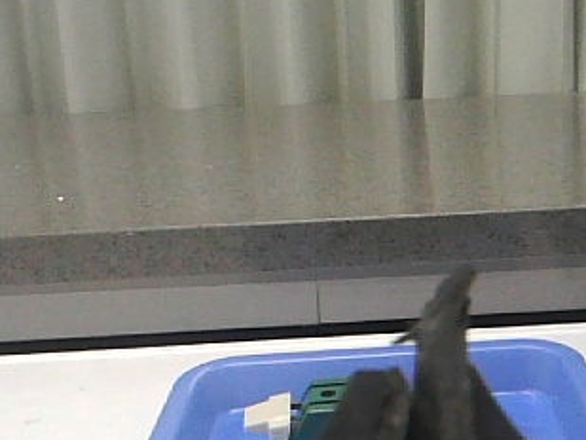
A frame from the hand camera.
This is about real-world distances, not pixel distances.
the point at column 556, row 14 → the point at column 243, row 300 length: 0.70 m
the point at column 556, row 8 to the point at column 391, row 378 dist: 1.19 m
shallower of the point at column 484, row 323 and the point at column 391, row 378: The point at column 391, row 378
direct distance the point at column 494, row 99–the point at column 306, row 346: 0.62 m
farther one between the point at column 306, row 346 and the point at column 556, row 8: The point at column 556, row 8
camera range to the point at column 494, row 99: 1.22 m
the point at column 556, row 14 vs the point at column 243, row 300 nearer camera: The point at column 243, row 300
